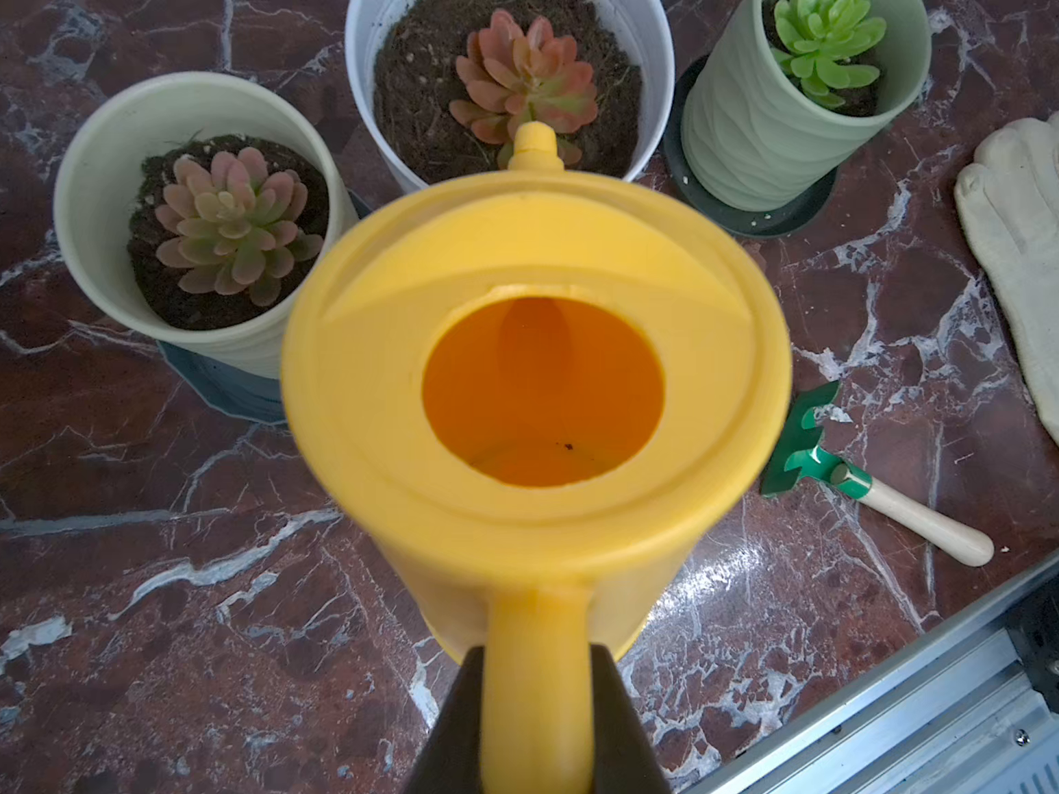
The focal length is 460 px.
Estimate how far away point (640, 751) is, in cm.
5.6
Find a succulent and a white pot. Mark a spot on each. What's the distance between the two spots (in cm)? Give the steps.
Succulent: pixel (231, 209), depth ≈ 18.8 cm
White pot: pixel (203, 104), depth ≈ 19.3 cm
Gap in the image plane ≈ 4.6 cm
Depth gap = 19.3 - 18.8 = 0.5 cm
Straight-line distance = √(gap in the image plane² + depth gap²) = √(4.6² + 0.5²) = 4.6 cm
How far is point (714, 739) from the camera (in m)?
0.286
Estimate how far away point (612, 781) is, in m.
0.053
